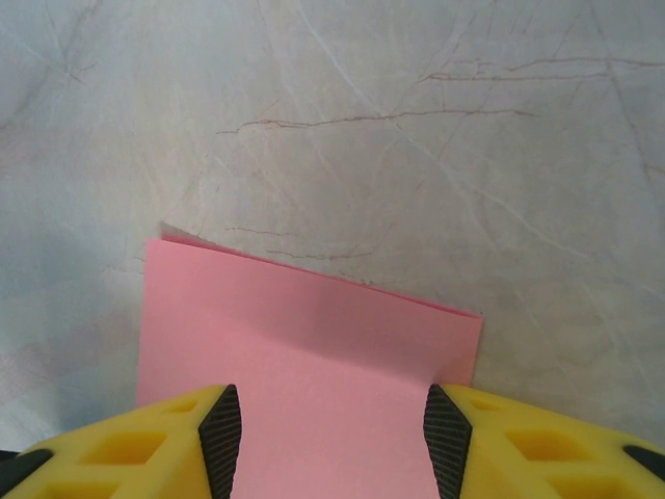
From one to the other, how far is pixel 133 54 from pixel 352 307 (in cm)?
9.3

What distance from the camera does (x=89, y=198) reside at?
13.9cm

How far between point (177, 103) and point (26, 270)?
116mm

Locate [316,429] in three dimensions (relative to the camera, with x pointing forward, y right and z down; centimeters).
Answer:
(10.8, -0.3, 4.8)

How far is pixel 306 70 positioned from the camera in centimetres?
9.0

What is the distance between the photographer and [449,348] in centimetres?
8.7

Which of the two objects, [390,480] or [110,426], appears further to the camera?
[390,480]

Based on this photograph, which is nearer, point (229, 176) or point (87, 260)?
point (229, 176)

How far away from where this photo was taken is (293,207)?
99 millimetres

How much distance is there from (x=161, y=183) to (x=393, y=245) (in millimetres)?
73

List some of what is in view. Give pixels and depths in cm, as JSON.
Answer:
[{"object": "paper", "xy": [312, 343], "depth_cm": 10.3}]

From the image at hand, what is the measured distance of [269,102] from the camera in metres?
0.096

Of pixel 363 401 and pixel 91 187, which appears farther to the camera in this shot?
pixel 91 187

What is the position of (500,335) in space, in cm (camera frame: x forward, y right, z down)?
(8.2, 3.5, 1.7)

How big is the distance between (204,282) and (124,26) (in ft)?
0.247

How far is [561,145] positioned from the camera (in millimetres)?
70

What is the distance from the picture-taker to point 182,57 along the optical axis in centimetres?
10.6

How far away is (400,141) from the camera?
3.28 inches
